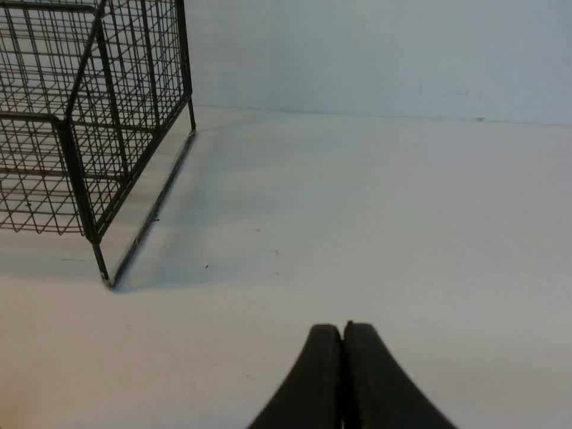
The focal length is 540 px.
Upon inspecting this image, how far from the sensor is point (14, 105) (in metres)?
0.559

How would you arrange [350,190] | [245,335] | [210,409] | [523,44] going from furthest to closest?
[523,44], [350,190], [245,335], [210,409]

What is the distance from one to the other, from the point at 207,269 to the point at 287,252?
5.8 centimetres

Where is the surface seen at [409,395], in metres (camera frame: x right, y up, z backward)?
(0.019, -0.028, -0.083)

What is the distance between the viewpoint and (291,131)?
55.0cm

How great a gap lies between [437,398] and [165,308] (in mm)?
172

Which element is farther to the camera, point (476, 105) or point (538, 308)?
point (476, 105)

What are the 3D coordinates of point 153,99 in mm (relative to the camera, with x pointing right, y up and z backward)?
(-105, 91, -441)

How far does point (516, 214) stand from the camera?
0.432m

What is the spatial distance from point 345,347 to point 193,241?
0.310m

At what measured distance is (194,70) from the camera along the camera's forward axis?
573 millimetres

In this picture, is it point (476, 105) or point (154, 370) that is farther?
point (476, 105)

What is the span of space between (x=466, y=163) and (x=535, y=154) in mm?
78

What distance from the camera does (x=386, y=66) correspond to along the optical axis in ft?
1.806

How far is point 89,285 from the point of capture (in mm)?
363

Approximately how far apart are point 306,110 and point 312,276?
0.880 feet

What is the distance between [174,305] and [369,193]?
193 mm

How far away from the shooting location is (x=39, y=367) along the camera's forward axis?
0.307 m

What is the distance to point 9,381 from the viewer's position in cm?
30.1

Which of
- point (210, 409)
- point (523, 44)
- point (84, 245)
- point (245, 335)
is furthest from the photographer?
point (523, 44)

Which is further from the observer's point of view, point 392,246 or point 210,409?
point 392,246

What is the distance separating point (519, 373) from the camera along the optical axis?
300 mm

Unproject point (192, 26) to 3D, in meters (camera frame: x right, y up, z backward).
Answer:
(-0.092, 0.186, -0.548)
